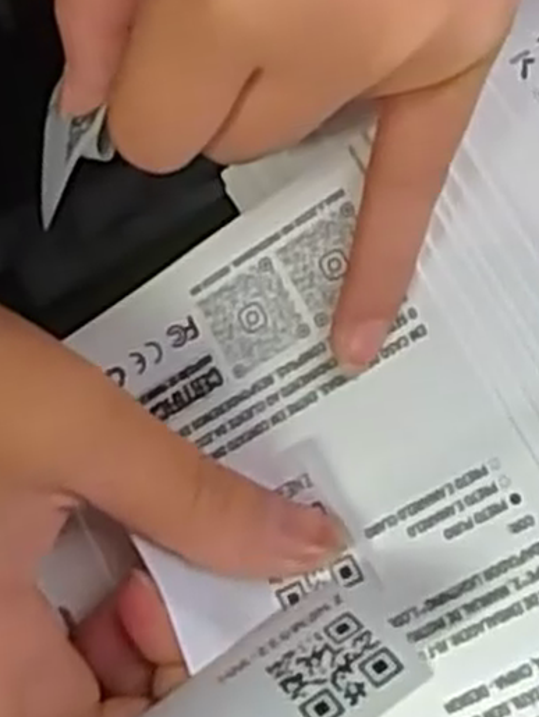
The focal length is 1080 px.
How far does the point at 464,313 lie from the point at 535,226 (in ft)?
0.07

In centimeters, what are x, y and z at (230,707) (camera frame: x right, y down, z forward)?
(-0.6, 5.1, 16.0)

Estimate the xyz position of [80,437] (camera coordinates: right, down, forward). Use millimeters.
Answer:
(-29, 12, 168)

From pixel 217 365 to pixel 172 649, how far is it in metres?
0.05

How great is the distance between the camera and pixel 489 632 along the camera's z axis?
181 millimetres

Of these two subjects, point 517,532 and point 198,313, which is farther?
point 198,313

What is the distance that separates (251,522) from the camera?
0.588ft

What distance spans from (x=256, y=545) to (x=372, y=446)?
27 millimetres

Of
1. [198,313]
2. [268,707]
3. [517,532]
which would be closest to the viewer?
[268,707]

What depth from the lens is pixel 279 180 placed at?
7.91 inches

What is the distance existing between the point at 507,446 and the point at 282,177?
0.210 ft

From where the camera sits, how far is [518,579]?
179 millimetres

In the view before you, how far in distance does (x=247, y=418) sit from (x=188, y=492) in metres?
0.03

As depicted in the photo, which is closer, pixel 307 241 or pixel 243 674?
pixel 243 674

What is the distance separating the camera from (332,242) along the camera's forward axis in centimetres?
19.2

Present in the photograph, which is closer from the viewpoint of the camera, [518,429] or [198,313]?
[518,429]

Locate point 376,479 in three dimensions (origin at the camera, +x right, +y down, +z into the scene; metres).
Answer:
(0.019, 0.021, 0.189)

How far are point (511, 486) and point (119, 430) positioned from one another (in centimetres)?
6.5

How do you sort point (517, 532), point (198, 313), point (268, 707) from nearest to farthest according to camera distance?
1. point (268, 707)
2. point (517, 532)
3. point (198, 313)

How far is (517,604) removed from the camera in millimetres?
179

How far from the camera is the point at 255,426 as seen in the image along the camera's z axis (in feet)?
0.65

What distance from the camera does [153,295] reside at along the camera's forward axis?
0.20 metres

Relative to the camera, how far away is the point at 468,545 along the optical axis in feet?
0.60
